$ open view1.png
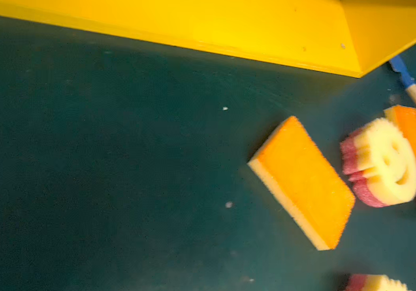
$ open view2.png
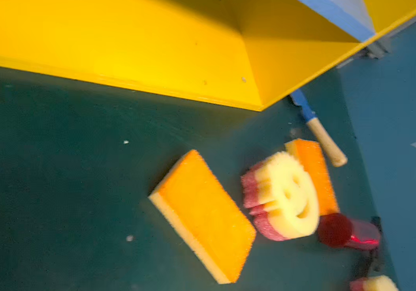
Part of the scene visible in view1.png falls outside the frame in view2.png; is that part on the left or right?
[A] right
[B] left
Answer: [B]
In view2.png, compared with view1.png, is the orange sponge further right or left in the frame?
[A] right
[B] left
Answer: [B]
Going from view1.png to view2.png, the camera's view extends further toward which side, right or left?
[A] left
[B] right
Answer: [B]
